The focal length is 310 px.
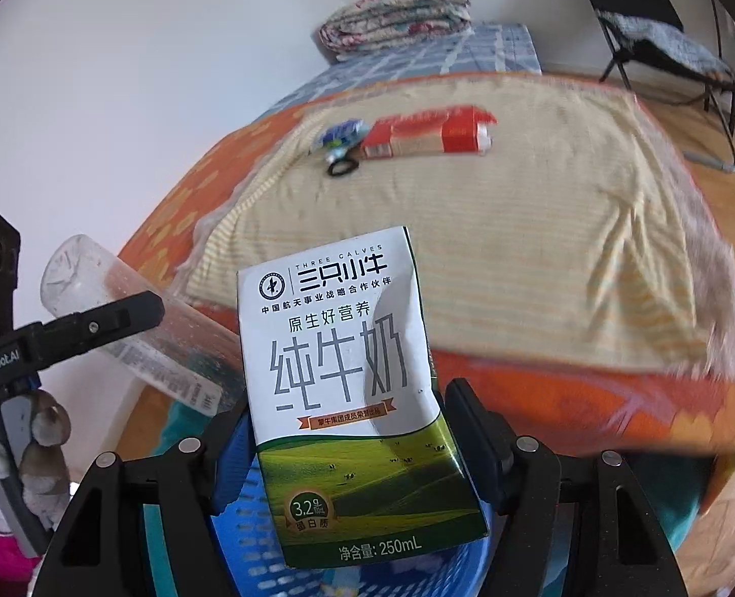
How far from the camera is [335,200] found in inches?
12.86

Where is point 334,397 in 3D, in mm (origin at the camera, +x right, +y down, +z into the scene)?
(-10, 29, 88)

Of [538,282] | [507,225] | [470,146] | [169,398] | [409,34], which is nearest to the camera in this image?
[538,282]

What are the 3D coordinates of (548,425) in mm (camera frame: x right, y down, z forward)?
(108, 75, 152)

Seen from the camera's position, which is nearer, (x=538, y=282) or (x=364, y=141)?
(x=538, y=282)

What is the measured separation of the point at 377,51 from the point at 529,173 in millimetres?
1384

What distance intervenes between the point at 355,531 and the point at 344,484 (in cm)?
1.5

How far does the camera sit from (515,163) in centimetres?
26.9

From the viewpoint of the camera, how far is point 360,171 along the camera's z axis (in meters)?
0.34

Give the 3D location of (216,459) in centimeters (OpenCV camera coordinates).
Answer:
(-3.9, 4.2, 6.6)

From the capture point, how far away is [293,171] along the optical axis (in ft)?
1.34

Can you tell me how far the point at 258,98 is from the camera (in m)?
1.00

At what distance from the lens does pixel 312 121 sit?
0.52m

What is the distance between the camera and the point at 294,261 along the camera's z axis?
0.10 metres

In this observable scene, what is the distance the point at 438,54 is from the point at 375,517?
114.3 cm

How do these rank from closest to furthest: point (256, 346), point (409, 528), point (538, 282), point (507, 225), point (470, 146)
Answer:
1. point (409, 528)
2. point (256, 346)
3. point (538, 282)
4. point (507, 225)
5. point (470, 146)

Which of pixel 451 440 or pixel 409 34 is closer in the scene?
pixel 451 440

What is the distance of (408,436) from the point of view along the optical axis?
0.262ft

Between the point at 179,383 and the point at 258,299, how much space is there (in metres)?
0.12

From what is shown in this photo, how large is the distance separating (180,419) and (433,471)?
504 mm

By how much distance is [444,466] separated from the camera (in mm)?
75

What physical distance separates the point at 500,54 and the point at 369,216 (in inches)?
31.30

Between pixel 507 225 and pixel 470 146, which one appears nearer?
pixel 507 225
